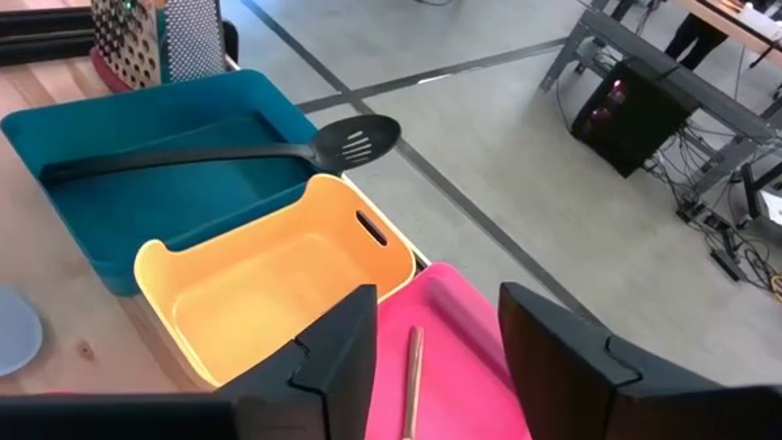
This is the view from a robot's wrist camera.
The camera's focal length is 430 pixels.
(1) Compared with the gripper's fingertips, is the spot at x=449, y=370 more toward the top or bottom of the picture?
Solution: Bottom
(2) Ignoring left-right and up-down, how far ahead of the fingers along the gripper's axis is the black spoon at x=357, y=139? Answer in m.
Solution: 0.372 m
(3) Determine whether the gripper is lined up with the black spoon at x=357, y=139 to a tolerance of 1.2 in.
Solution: No
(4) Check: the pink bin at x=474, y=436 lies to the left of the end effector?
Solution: No
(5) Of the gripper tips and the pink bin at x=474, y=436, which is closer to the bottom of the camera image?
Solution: The pink bin at x=474, y=436
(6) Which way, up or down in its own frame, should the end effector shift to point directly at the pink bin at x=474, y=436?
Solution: Down
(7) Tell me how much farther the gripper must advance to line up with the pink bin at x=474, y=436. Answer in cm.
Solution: 20.0 cm
